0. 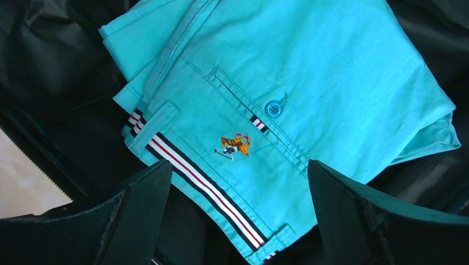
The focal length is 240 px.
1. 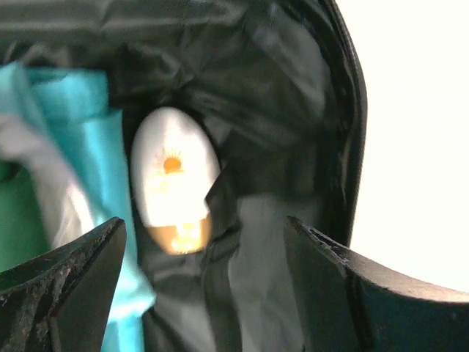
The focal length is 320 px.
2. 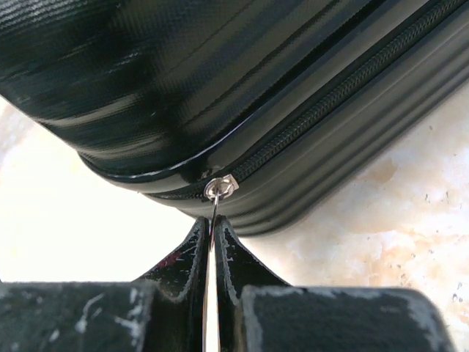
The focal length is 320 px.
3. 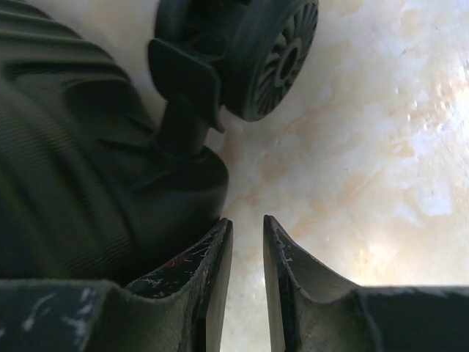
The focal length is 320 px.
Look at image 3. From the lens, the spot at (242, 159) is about 164 mm away.
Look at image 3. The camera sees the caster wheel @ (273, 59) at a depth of 98 mm.
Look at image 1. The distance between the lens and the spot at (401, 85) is 251 mm.
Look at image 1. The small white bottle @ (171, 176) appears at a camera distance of 206 mm.
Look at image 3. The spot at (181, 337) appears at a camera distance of 62 mm.
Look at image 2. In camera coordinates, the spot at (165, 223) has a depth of 280 mm.
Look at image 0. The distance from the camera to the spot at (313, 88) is 229 mm.
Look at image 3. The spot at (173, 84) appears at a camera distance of 105 mm.
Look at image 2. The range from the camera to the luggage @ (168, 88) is 99 mm.
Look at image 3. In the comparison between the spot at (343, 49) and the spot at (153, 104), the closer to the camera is the spot at (343, 49).
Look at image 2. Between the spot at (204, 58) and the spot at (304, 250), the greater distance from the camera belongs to the spot at (304, 250).
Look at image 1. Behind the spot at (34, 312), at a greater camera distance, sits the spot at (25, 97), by 79 mm.
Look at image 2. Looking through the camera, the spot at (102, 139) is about 109 mm away.
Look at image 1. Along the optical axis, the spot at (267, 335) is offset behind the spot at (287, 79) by 81 mm.
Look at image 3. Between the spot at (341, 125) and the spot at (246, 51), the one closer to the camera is the spot at (246, 51).
